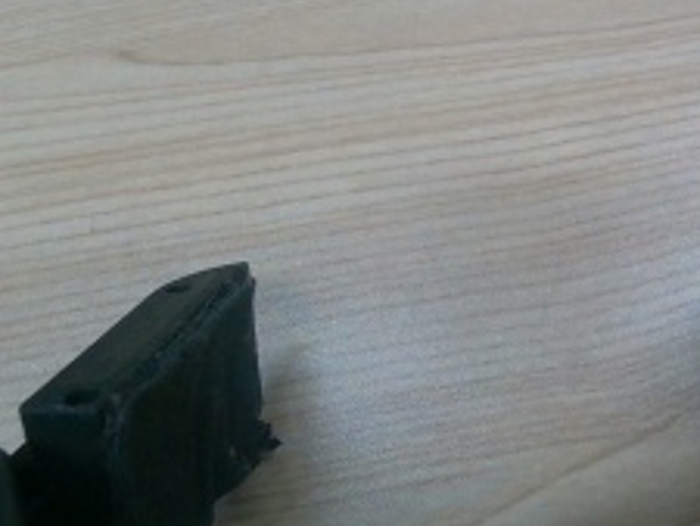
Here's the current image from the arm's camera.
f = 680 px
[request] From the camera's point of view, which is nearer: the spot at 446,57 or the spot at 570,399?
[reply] spot at 570,399
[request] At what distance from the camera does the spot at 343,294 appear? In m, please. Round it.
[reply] 0.13
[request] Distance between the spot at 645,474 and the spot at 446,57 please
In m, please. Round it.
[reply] 0.09
